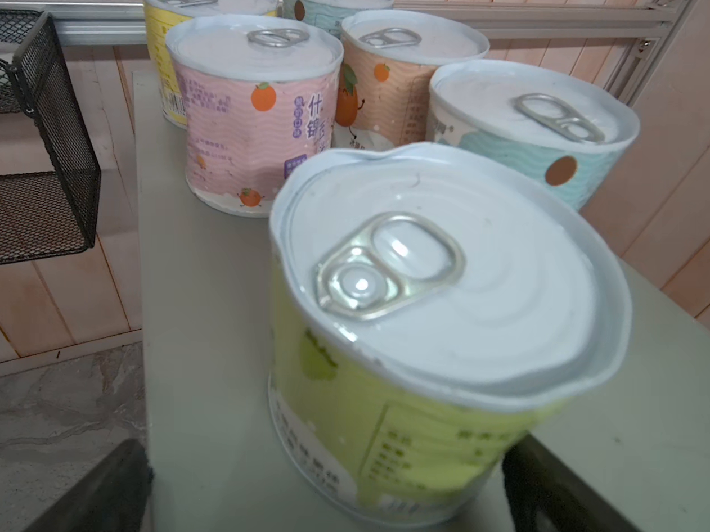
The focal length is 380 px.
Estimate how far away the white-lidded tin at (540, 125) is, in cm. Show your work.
Real size ≈ 7.2 cm
Opposite edges: (435, 74), (616, 162)
Apparent size = √((616 - 435)² + (162 - 74)²) = 201 px
Distance from the camera = focal length × real size / apparent size = 380 × 7.2 / 201 = 13.6 cm
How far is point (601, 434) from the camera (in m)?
0.119
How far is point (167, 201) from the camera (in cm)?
18.1
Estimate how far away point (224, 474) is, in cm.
10.2
